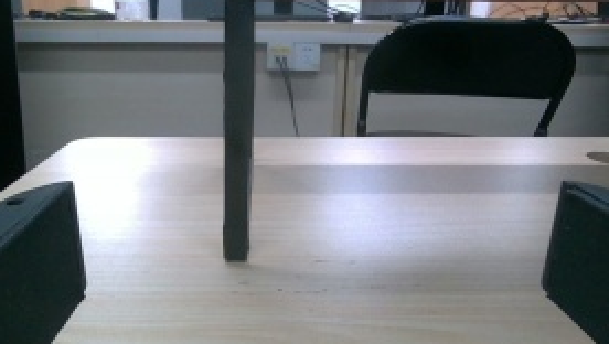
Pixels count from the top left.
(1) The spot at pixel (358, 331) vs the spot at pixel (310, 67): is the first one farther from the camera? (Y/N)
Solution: N
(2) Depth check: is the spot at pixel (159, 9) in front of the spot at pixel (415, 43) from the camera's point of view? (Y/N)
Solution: N
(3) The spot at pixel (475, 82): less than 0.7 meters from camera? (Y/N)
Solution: N
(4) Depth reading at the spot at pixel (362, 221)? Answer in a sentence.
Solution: The spot at pixel (362, 221) sits about 0.346 meters away.
